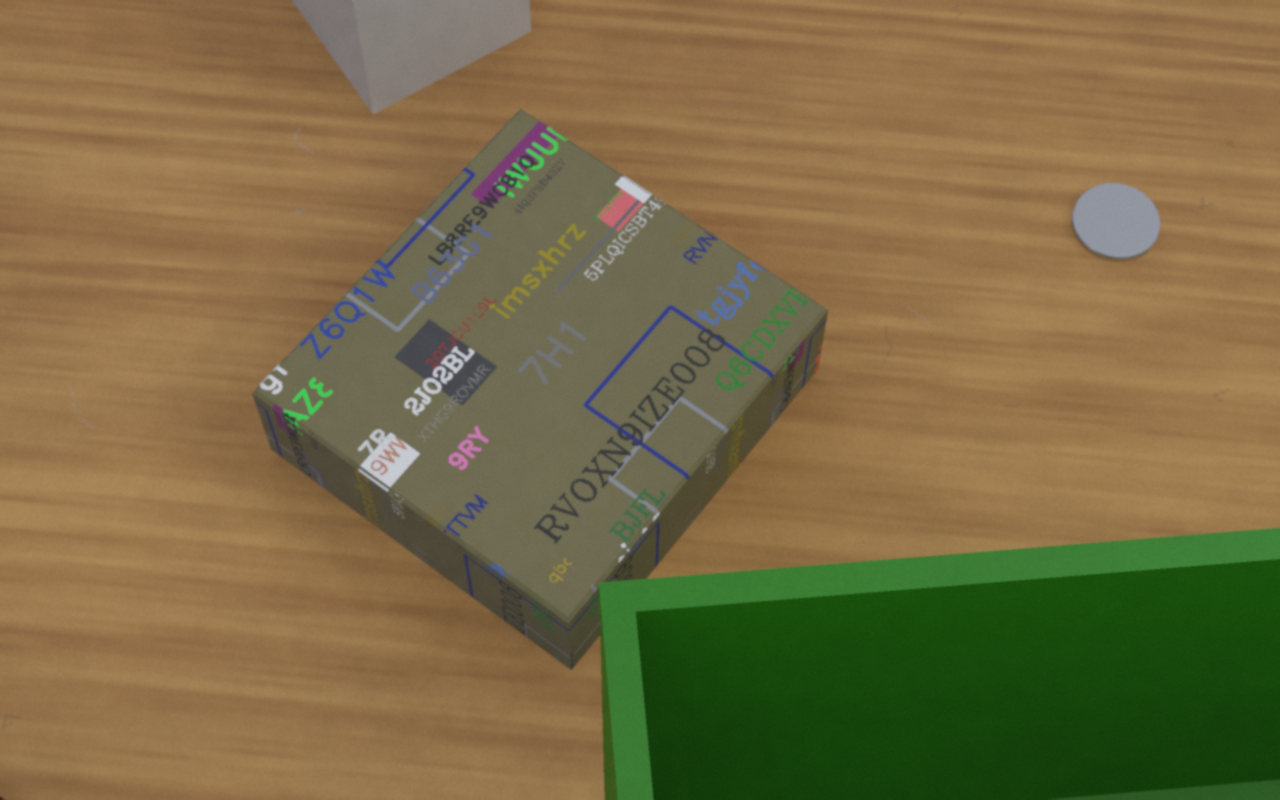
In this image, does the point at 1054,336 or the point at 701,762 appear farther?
the point at 1054,336

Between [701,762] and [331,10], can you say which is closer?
[701,762]

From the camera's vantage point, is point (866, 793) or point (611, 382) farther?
point (611, 382)

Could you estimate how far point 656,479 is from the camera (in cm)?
41.8

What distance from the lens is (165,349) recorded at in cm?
46.1

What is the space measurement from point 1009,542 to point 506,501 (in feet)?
0.340

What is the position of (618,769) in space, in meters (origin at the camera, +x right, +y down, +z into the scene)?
(-0.003, 0.050, 0.298)

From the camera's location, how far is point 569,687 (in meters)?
0.429

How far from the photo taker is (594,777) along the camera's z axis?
0.421 m

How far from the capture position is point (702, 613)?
31.1cm

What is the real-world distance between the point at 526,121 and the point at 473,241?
0.100ft

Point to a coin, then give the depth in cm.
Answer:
(1115,222), 47.4 cm

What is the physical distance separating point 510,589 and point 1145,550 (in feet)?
0.461

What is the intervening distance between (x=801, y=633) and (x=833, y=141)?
18.8 centimetres

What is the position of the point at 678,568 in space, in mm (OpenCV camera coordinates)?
(8, 34, 440)

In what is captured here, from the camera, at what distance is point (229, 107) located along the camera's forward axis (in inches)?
19.22

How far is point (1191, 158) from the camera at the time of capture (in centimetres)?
48.4

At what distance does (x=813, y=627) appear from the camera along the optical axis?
320mm
